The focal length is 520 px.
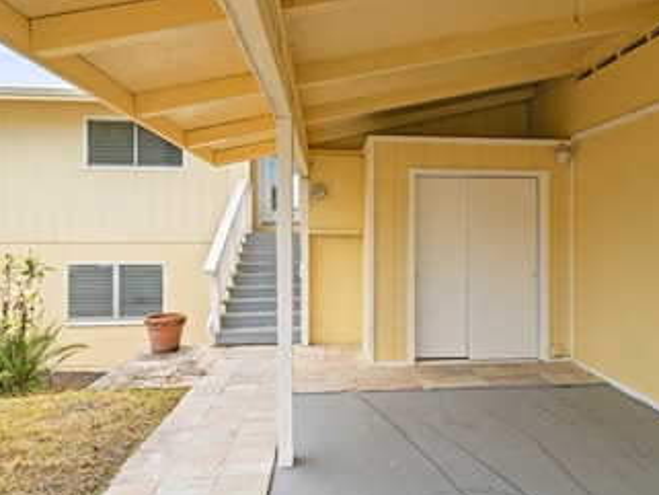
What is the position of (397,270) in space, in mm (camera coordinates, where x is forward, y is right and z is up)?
(5650, 773, -230)

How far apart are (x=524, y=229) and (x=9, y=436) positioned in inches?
193

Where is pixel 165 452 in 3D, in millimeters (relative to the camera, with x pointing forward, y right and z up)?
(3673, -1044, -1337)

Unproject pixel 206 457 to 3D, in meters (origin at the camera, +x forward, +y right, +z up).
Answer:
(3.59, -0.76, -1.34)

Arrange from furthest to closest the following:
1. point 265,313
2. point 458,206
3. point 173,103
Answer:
point 265,313
point 458,206
point 173,103

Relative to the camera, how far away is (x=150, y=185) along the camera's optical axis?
335 inches

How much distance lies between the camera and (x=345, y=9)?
9.58 ft

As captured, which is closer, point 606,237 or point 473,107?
point 606,237

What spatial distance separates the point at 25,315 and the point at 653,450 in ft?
20.0

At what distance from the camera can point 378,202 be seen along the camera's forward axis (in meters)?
5.59

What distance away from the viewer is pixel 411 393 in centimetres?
475

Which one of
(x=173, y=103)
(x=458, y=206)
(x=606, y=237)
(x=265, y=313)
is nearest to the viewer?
(x=173, y=103)

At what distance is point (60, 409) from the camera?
4640 millimetres

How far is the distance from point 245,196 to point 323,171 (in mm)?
2577

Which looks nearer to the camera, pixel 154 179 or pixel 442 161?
pixel 442 161

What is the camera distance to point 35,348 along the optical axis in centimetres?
599

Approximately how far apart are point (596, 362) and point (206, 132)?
175 inches

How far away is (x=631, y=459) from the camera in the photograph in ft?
10.5

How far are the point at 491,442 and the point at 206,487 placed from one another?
1.85m

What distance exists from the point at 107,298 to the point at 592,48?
7490 millimetres

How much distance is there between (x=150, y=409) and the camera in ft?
15.1

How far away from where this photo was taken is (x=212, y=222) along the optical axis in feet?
27.8

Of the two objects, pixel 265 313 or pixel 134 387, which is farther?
pixel 265 313
